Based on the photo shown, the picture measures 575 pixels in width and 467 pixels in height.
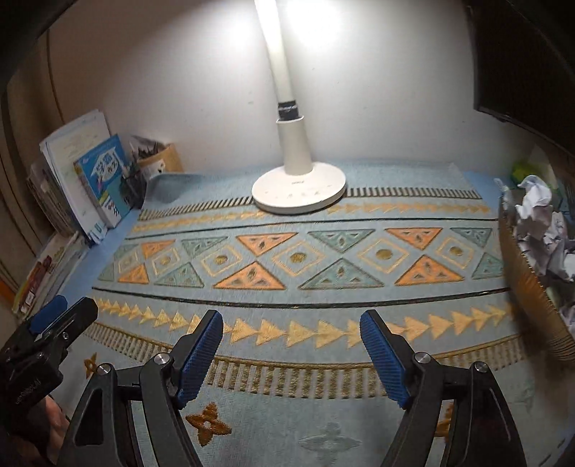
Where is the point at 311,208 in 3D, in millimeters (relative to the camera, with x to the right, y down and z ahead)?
(30, -64, 304)

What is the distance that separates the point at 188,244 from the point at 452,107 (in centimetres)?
54.3

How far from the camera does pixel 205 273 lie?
0.854 ft

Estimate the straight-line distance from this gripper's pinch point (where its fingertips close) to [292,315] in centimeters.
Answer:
7.7

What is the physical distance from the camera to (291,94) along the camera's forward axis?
0.277 meters

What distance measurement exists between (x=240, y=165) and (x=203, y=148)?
0.096 m

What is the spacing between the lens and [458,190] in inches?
11.76

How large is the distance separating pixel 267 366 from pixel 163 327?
0.132 metres

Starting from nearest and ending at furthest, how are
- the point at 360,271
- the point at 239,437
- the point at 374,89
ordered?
the point at 239,437, the point at 360,271, the point at 374,89

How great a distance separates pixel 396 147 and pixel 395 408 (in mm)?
424

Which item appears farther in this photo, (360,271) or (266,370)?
(360,271)

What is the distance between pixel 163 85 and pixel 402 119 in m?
0.492

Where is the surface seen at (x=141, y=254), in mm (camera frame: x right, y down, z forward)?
(-256, -1, 319)

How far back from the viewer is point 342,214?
29.6cm

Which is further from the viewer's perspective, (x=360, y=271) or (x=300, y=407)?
(x=360, y=271)

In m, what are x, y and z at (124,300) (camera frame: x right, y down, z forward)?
(-0.239, 0.066, 0.249)

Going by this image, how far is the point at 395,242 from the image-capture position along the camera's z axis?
245 mm

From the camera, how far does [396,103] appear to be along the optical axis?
30.0 cm

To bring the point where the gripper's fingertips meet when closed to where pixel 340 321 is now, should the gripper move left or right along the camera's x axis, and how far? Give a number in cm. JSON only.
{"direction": "right", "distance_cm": 4.5}

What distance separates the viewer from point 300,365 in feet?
0.548

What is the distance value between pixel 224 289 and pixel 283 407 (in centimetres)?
14.3

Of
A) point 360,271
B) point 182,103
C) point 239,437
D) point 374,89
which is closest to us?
point 239,437

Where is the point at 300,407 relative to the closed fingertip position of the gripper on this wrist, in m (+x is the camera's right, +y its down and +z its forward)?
(0.007, 0.081, 0.012)

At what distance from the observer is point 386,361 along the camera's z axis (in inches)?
2.89

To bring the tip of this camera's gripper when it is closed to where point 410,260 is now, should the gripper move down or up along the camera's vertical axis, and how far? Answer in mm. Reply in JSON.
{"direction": "up", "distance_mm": 30}

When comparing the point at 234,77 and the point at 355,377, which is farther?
the point at 234,77

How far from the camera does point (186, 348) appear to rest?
3.11 inches
